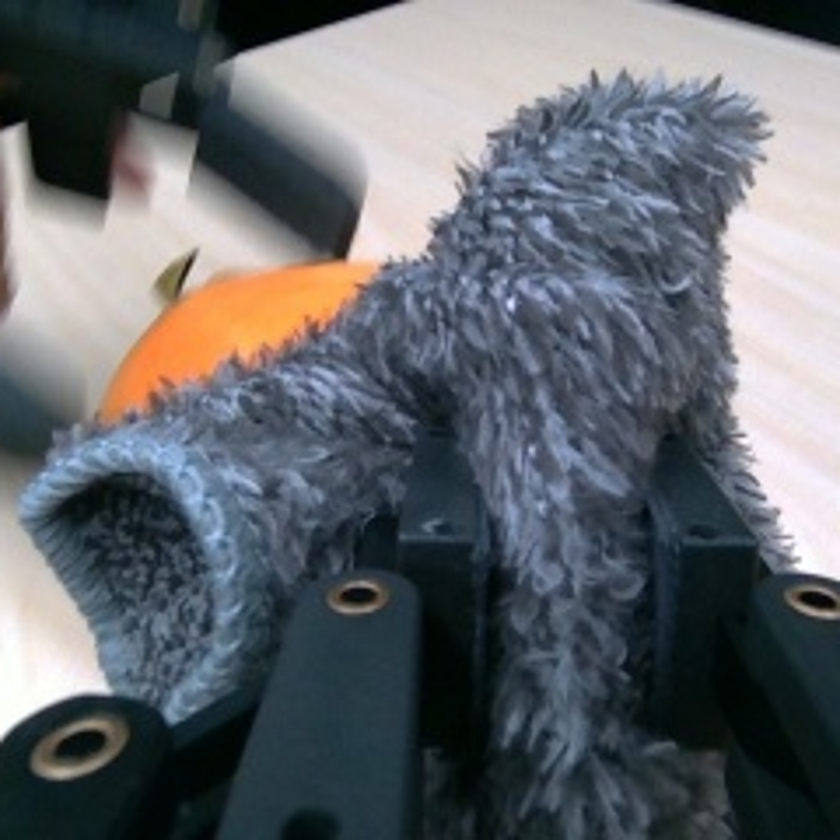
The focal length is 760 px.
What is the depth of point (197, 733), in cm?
6.3
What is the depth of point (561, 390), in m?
0.081
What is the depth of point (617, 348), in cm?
8.1
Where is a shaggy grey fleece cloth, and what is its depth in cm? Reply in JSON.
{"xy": [537, 337], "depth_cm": 8.2}
